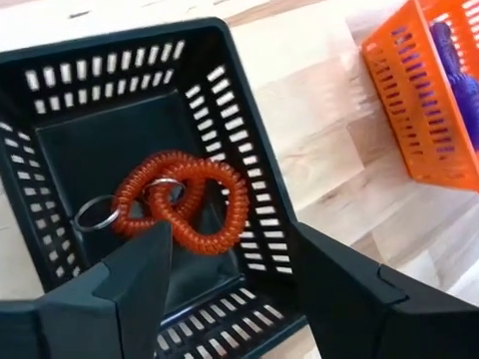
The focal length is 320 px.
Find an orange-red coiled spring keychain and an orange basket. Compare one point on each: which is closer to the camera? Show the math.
Orange-red coiled spring keychain: at (172, 168), depth ≈ 17.9 cm
Orange basket: at (445, 164), depth ≈ 23.9 cm
Depths: 17.9 < 23.9
Closer: orange-red coiled spring keychain
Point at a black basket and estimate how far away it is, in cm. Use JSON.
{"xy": [90, 103], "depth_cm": 17.5}
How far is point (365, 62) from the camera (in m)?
0.267
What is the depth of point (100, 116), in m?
0.182
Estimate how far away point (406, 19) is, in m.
0.218
